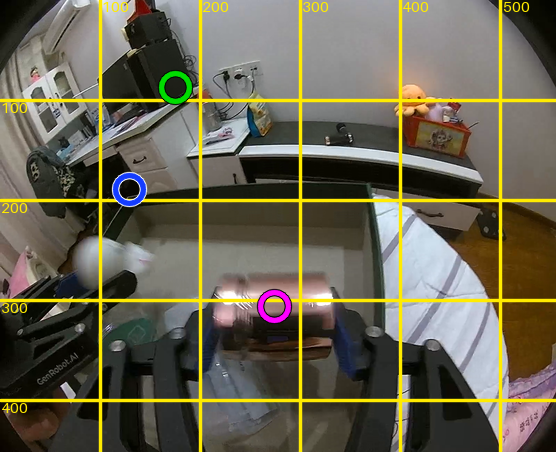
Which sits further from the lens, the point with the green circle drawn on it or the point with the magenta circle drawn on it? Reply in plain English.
The point with the green circle drawn on it is the farther one.
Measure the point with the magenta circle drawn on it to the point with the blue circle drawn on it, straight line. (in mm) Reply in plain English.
Straight line: 2020 millimetres.
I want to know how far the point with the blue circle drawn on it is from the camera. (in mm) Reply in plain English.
It's 1567 millimetres away.
